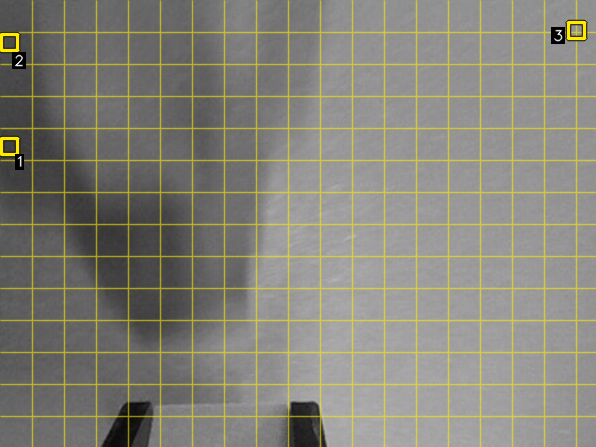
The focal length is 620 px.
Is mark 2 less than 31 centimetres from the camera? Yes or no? yes
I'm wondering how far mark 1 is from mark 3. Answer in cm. 14.8
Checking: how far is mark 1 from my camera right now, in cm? 15.2
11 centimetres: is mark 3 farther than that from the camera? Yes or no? yes
